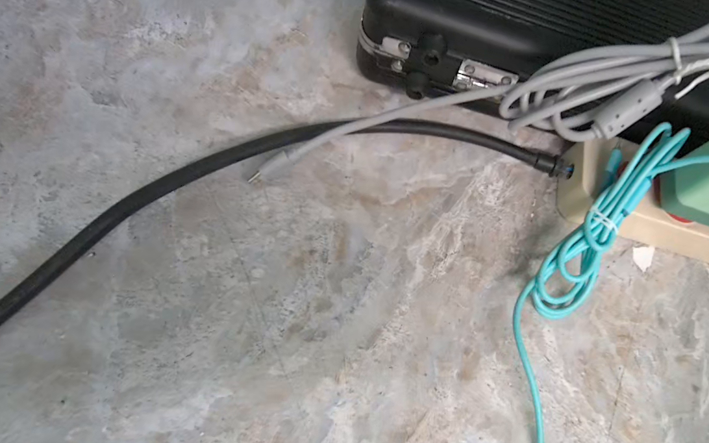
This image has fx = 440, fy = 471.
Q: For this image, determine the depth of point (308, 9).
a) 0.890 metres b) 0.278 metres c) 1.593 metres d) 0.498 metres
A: b
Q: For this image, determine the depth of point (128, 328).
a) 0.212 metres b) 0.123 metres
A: a
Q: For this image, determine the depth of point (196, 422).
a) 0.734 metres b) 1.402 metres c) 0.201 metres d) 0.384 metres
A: c
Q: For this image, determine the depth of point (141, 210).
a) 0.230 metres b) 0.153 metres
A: a
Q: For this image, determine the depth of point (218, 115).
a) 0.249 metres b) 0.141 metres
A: a
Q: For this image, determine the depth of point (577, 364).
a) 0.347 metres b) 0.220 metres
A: b
